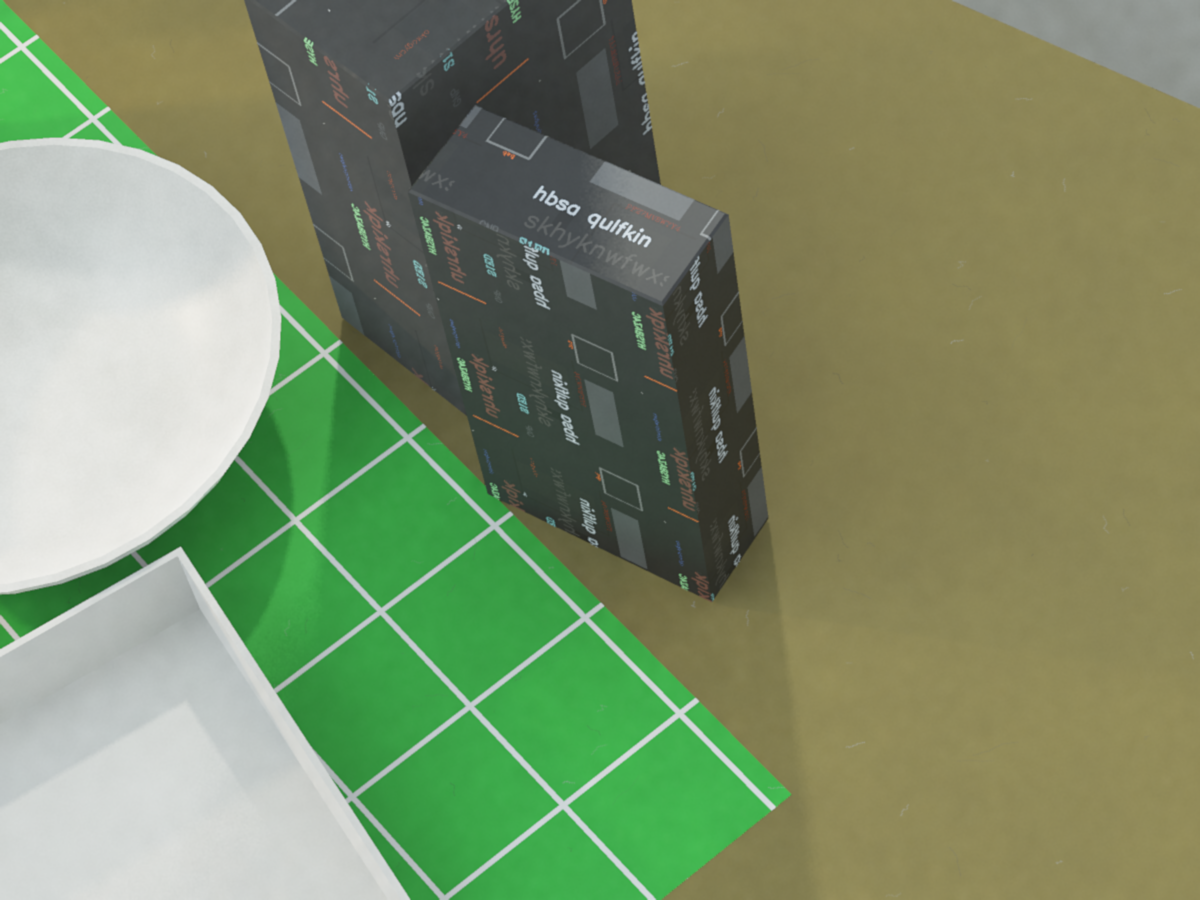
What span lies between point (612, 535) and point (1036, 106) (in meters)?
0.229

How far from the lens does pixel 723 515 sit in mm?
1037

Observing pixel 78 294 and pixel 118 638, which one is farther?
pixel 78 294

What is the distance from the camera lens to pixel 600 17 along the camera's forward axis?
1025mm

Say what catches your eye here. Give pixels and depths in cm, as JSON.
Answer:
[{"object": "box", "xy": [596, 348], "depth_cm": 96.6}]

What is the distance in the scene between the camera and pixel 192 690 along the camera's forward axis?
3.485 ft

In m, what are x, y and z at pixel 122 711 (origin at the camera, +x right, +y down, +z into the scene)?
(-0.153, 0.084, 1.061)

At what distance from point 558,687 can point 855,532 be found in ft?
0.359

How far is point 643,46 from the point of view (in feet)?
3.906

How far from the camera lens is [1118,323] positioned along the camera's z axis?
110.3 cm

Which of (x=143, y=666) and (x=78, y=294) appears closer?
(x=143, y=666)

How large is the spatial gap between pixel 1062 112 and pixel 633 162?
165 mm

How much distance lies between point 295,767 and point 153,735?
1.92 inches

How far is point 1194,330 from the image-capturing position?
1098 millimetres

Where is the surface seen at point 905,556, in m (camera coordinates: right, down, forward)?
(0.098, 0.034, 1.063)

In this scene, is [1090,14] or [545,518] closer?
[545,518]

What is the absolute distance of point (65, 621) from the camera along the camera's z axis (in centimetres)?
104.2

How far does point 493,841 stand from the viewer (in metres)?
1.024
